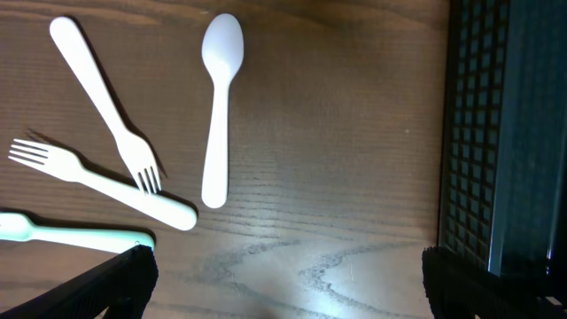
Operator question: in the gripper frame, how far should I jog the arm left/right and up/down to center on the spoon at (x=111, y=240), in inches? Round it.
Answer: It's 6 inches to the left and 4 inches down in the gripper's frame.
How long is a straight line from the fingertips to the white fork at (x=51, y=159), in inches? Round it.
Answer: 10 inches.
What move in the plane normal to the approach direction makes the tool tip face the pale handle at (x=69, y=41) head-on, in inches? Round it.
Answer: Left 7 inches, then up 2 inches.
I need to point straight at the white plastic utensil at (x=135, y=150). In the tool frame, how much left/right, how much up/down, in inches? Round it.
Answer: Left 5 inches, then down 1 inch.
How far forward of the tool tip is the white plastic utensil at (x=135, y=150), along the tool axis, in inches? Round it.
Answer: 6 inches.
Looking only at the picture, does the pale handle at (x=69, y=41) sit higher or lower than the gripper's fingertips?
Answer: In the picture, the pale handle at (x=69, y=41) appears higher than the gripper's fingertips.
